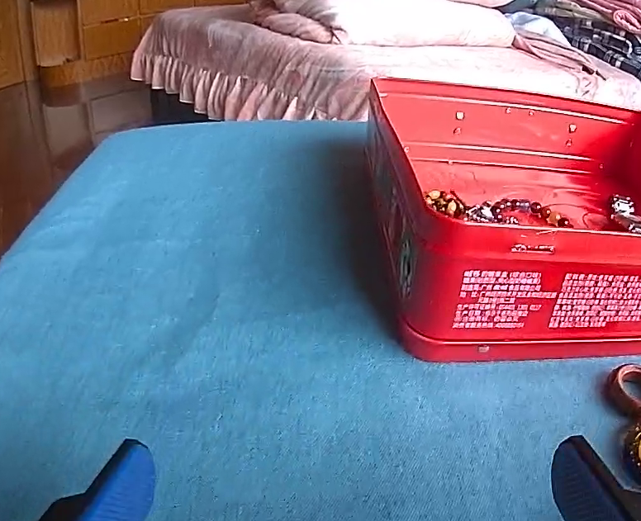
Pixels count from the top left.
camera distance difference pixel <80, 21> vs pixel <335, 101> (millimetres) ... 1684
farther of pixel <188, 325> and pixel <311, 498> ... pixel <188, 325>
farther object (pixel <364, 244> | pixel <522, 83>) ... pixel <522, 83>
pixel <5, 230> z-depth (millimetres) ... 1367
